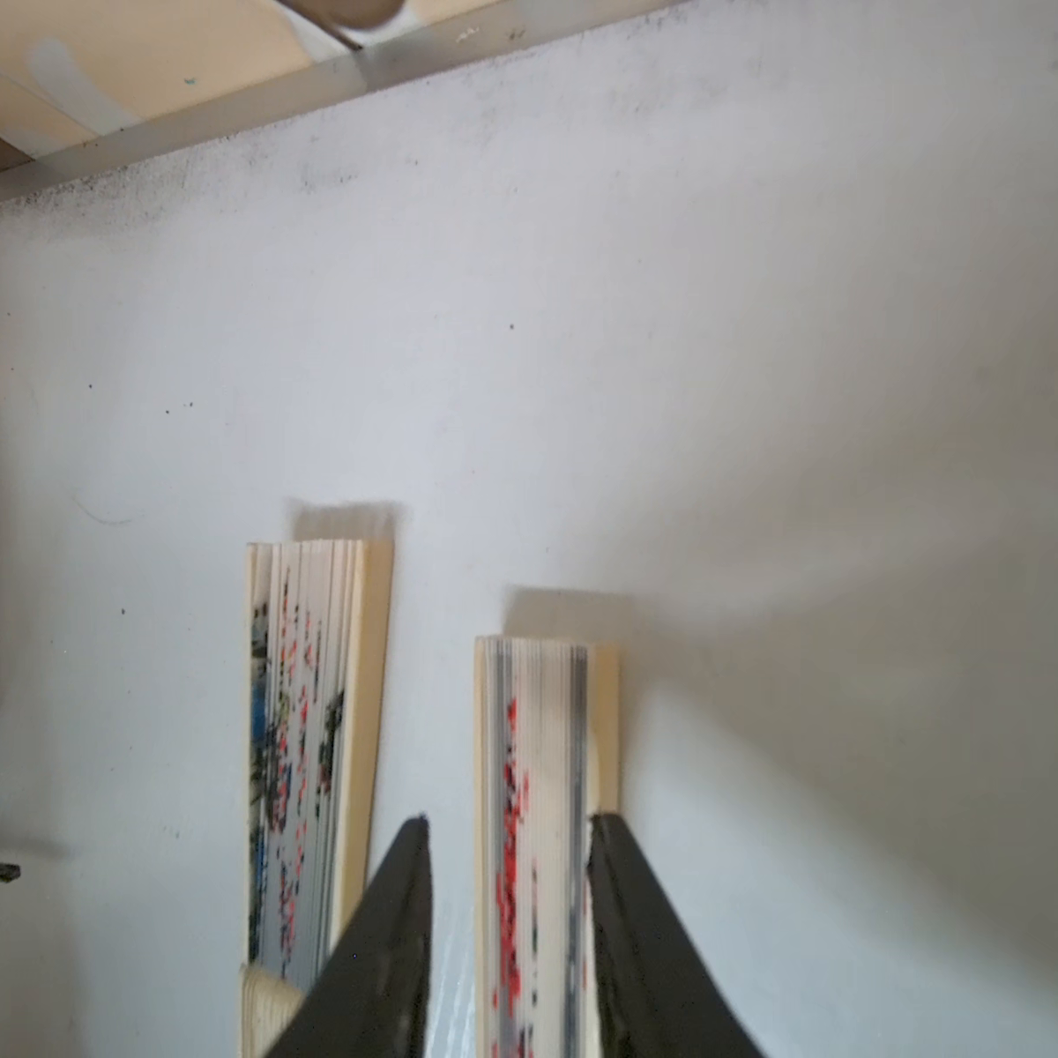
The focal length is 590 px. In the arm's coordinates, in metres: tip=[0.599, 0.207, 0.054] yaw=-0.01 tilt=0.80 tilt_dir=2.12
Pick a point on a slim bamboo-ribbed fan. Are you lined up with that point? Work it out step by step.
Slim bamboo-ribbed fan: pixel (546, 778)
Spot straight below the gripper: (576, 811)
Offset right in the picture ≈ -0.007 m
Offset up in the picture ≈ 0.005 m
Picture right, in the arm's axes = (cos(yaw), sin(yaw)) = (cos(-0.01), sin(-0.01)) = (1.000, -0.010)
Picture up, in the arm's axes = (-sin(yaw), cos(yaw)) = (0.010, 1.000)
Move = offset right · picture right + offset up · picture up = -0.007 · (1.000, -0.010) + 0.005 · (0.010, 1.000) = (-0.007, 0.005) m
Target = tip + move = (0.599, 0.207) + (-0.007, 0.005) = (0.592, 0.212) m
Distance to move = √((-0.007)² + 0.005²) = 0.009 m
Lined up (within 0.02 m)? 0.009 < 0.02, so yes
